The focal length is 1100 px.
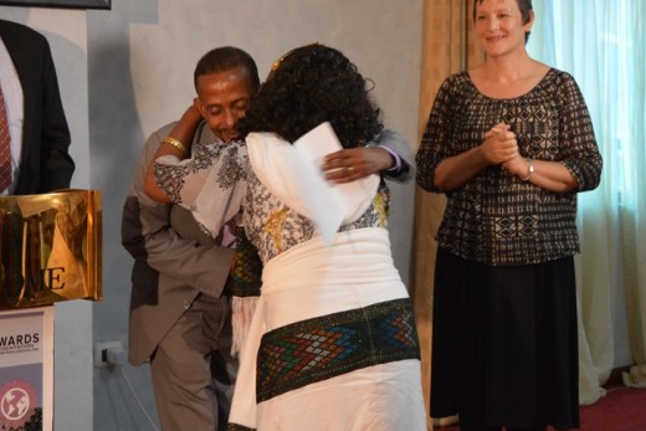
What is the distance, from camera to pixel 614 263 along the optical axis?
17.1 ft

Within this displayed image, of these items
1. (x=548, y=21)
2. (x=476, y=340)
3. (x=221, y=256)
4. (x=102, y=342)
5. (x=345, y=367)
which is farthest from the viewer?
(x=548, y=21)

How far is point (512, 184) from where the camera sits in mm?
3210

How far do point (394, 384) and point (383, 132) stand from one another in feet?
1.97

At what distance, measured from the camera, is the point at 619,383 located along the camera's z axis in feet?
17.7

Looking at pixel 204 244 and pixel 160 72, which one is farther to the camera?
pixel 160 72

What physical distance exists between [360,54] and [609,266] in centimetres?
161

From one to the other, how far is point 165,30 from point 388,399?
7.01 feet

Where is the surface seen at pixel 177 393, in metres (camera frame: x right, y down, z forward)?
(-0.37, 0.45, 2.80)

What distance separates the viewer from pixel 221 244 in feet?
9.15

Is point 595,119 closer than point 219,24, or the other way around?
point 219,24

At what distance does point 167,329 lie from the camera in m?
2.80

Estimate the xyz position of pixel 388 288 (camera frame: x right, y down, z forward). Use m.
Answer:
(0.14, 0.16, 2.33)

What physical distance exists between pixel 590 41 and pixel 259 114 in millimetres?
3122

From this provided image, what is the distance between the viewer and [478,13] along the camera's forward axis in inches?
129

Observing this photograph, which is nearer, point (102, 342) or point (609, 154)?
point (102, 342)

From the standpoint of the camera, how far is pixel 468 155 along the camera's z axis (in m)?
3.15

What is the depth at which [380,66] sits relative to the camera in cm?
457

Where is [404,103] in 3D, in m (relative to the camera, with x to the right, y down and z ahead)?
(0.34, -0.47, 4.66)

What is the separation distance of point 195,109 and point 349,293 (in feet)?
2.20

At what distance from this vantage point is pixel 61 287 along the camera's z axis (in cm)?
218

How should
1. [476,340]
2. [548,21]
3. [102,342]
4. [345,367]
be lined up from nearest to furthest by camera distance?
[345,367]
[476,340]
[102,342]
[548,21]

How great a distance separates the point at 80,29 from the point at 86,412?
122cm
